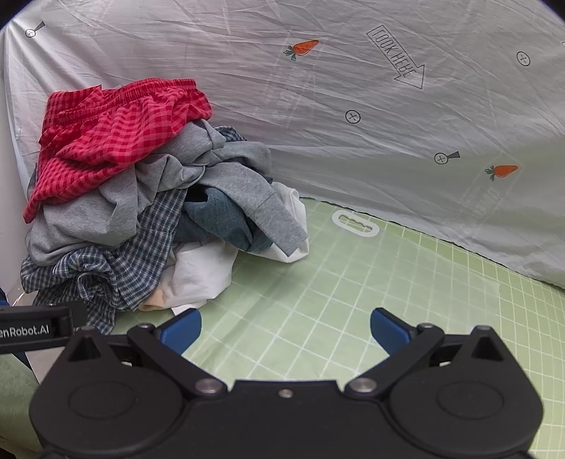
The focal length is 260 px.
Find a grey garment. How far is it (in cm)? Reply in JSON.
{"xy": [236, 180], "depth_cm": 34.0}
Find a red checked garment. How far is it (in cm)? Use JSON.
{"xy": [97, 131], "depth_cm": 25.8}
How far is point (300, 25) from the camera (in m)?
0.382
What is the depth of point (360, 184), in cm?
52.3
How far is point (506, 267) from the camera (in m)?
0.423
